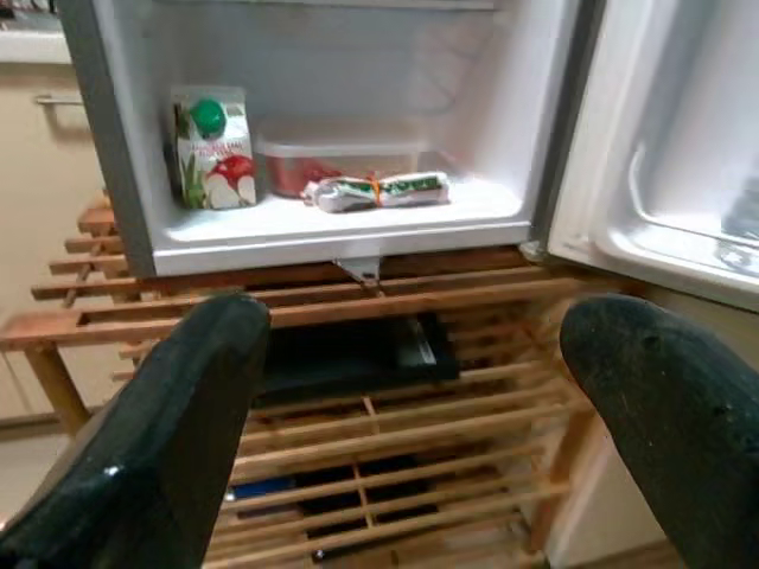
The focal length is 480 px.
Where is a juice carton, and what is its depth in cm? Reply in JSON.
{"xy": [210, 145], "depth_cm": 43.8}
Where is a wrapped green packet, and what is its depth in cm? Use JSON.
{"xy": [377, 191], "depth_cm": 48.4}
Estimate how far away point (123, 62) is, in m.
0.352
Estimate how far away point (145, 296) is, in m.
0.431
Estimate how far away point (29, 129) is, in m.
0.708
